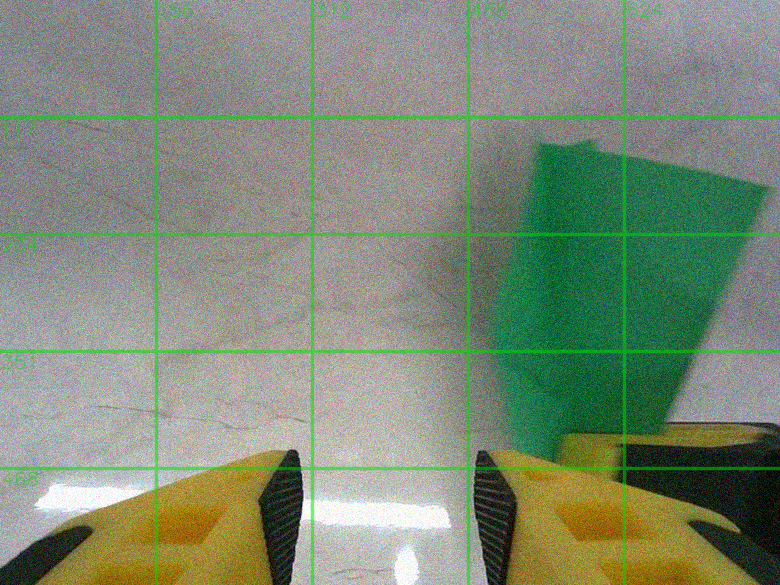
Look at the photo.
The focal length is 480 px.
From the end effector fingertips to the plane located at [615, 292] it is 12.9 cm.
